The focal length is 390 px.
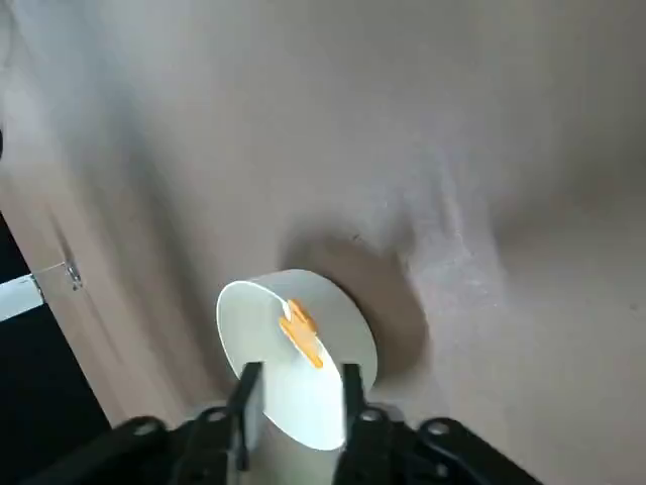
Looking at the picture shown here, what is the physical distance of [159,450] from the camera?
0.100m

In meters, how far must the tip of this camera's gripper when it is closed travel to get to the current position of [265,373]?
0.144

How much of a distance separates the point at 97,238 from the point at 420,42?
53.6 centimetres

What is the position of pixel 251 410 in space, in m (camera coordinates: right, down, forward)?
(-0.023, 0.053, 0.125)

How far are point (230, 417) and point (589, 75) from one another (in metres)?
0.152

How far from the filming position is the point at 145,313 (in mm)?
528

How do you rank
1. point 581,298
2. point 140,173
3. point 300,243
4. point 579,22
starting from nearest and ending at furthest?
point 579,22
point 581,298
point 300,243
point 140,173

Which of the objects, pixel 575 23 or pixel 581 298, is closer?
pixel 575 23

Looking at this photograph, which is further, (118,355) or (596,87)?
(118,355)

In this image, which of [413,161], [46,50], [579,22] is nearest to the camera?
[579,22]

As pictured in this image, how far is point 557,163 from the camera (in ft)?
0.459

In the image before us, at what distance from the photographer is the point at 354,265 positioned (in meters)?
0.228

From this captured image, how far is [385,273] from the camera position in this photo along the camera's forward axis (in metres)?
0.215

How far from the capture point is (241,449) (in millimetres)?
115

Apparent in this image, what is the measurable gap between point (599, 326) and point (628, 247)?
0.035 meters

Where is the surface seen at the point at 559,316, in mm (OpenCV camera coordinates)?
(97, 30, 160)

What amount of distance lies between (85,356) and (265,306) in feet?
3.191

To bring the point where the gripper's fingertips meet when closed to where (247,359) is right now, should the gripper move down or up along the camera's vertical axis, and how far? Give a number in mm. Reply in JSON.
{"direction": "down", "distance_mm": 30}

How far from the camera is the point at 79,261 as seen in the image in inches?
26.32

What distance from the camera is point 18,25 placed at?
1.453 feet

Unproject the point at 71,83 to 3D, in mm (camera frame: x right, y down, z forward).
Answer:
(-265, -168, 405)

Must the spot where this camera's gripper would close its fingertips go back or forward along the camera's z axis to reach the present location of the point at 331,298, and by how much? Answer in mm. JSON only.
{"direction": "forward", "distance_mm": 71}

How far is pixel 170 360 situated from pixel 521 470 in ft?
1.728

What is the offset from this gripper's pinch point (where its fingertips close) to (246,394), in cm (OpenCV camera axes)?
(-1.6, -0.8, -3.4)

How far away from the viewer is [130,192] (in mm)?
406

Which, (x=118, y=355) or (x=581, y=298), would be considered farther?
(x=118, y=355)

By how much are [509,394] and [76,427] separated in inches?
54.08
